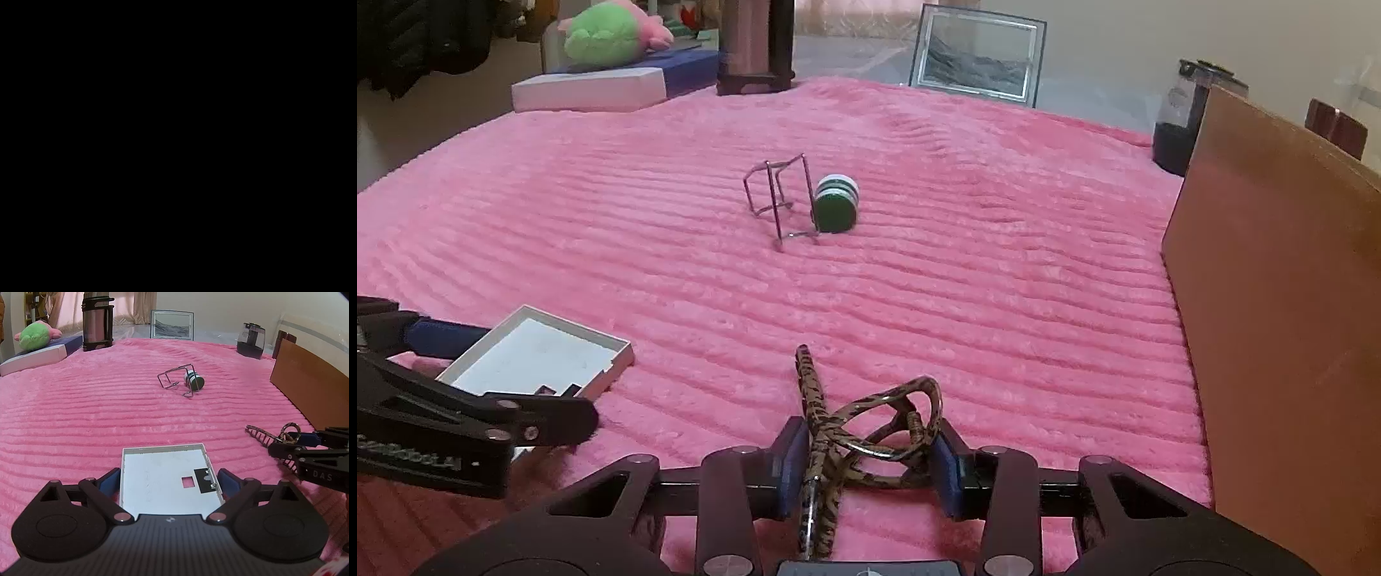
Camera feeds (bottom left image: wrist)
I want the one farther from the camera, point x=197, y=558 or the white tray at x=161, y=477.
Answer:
Between point x=197, y=558 and the white tray at x=161, y=477, the one lying at greater depth is the white tray at x=161, y=477.
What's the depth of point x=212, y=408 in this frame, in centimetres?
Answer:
In camera coordinates, point x=212, y=408 has a depth of 25.6 cm.
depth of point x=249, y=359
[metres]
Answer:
From the lens, point x=249, y=359 is about 0.538 m away.
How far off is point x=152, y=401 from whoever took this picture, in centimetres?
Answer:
The z-distance from the camera to point x=152, y=401 is 25.9 cm.
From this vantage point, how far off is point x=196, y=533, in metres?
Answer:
In camera coordinates, point x=196, y=533 has a depth of 0.052 m.
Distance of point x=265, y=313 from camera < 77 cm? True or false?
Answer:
false
